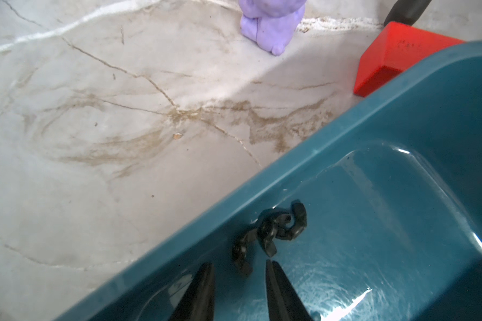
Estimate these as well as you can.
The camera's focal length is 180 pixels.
Projected onto the approach axis, the distance from the fingertips to the red block near column 403, row 44 comes to 0.054 meters.
In the photo, the purple toy near column 272, row 18 is found to the right of the gripper.
The approach depth from the fingertips to the purple toy near column 272, row 18 is about 0.069 meters.
The lateral correction needed for the red block near column 403, row 44 is to the right.
Relative to where the jaws point in the wrist view, the purple toy near column 272, row 18 is 0.113 meters up.
